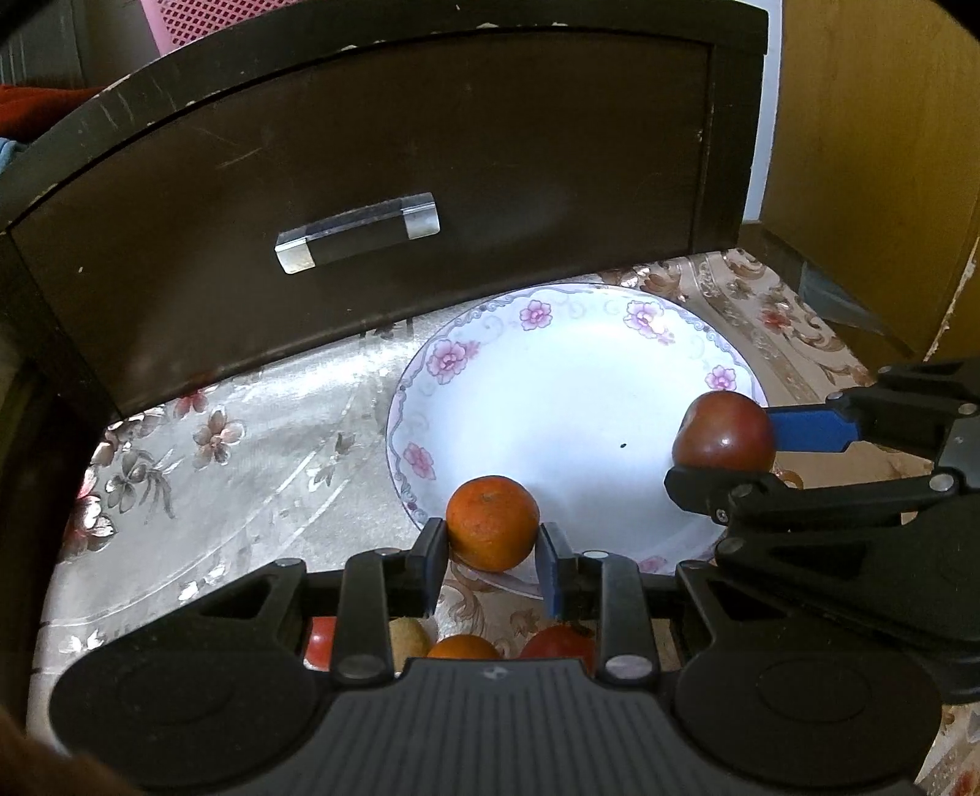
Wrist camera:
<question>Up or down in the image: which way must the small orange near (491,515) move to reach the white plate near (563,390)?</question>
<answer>up</answer>
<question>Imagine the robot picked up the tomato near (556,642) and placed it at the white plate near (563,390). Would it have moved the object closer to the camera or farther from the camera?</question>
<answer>farther</answer>
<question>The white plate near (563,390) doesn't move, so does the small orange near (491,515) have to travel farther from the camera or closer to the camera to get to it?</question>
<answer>farther</answer>
